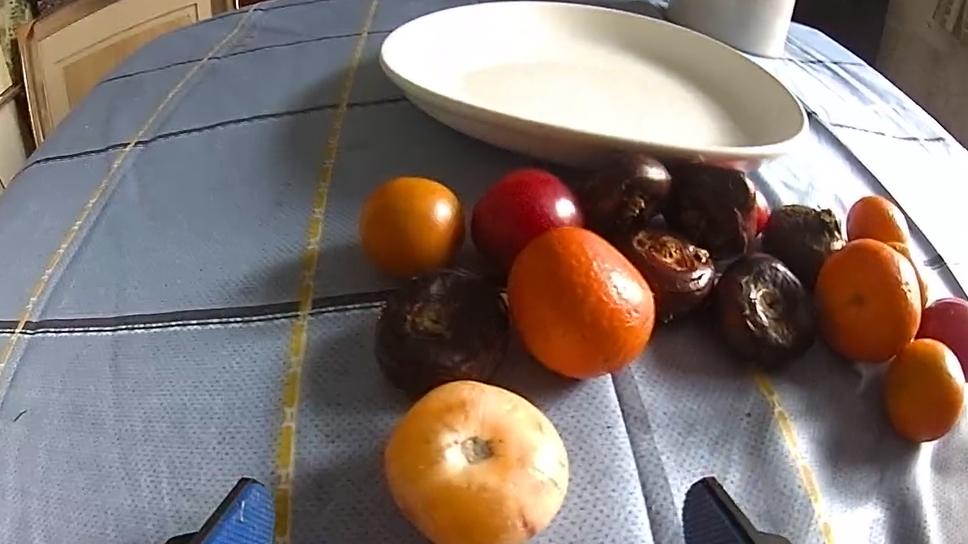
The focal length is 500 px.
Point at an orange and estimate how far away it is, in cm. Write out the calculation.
Position in the image: (580, 303)
Opposite edges: (522, 249), (632, 359)
Span in pixels = √((632 − 522)² + (359 − 249)²) = 156 px
Actual span ≈ 4.4 cm
Distance = focal length × actual span / span in pixels = 500 × 4.4 / 156 = 14.1 cm
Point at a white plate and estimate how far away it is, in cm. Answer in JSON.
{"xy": [544, 79], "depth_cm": 28.3}
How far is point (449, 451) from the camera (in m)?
0.107
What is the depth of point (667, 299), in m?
0.158
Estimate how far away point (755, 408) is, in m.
0.147
